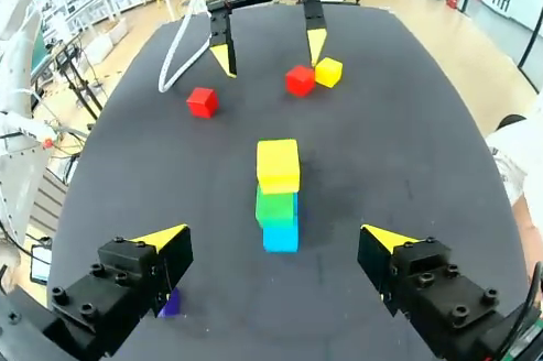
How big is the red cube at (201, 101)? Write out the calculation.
True span ≈ 4.0 cm
Endpoints: (199, 117), (204, 88)
Span in pixels = sqrt((204 - 199)^2 + (117 - 88)^2) = 29 px
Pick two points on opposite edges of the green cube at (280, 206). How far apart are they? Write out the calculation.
True span ≈ 3.1 cm
Endpoints: (256, 206), (295, 206)
Span in pixels = 295 - 256 = 39 px
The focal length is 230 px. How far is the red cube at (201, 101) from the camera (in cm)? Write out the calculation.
Depth = focal length * true span / span in pixels = 230 * 4.0 / 29 = 31.7 cm
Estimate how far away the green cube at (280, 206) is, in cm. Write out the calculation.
Depth = focal length * true span / span in pixels = 230 * 3.1 / 39 = 18.3 cm
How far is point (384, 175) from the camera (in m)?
0.25
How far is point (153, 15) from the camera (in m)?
2.73
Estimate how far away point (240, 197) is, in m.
0.25
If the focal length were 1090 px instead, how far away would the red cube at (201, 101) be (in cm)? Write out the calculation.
Depth = focal length * true span / span in pixels = 1090 * 4.0 / 29 = 150.3 cm
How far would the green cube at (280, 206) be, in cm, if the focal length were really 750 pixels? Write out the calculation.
Depth = focal length * true span / span in pixels = 750 * 3.1 / 39 = 59.6 cm
